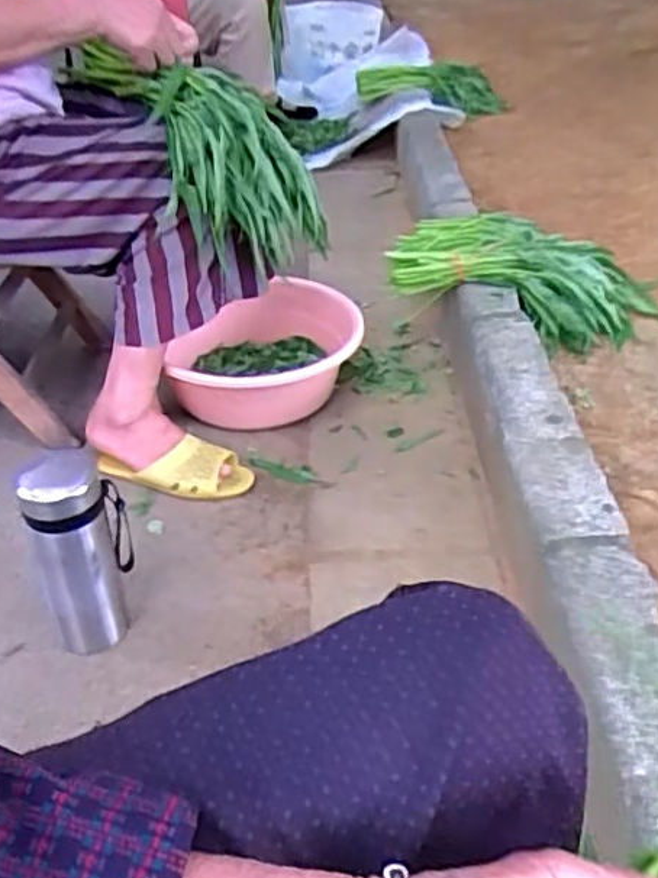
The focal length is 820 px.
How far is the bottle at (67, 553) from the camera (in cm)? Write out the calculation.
Edges: (54, 450), (114, 646)
Actual span ≈ 22.7 cm
Apparent span = √((114 − 54)² + (646 − 450)²) = 205 px
Distance = focal length × actual span ÷ apparent span = 820 × 22.7 ÷ 205 = 90.8 cm
